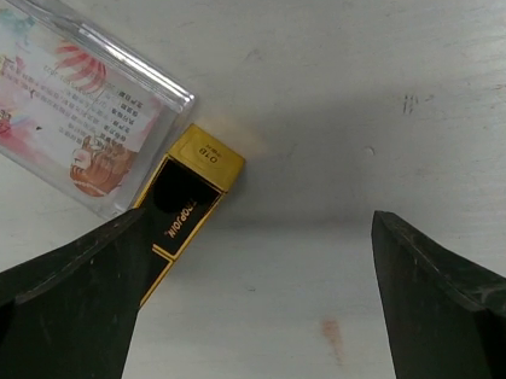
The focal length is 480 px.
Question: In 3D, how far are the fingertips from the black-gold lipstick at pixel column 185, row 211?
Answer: Distance from the fingertips to the black-gold lipstick at pixel column 185, row 211: 25 mm.

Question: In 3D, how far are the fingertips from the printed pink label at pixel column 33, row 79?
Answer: Distance from the fingertips to the printed pink label at pixel column 33, row 79: 86 mm.

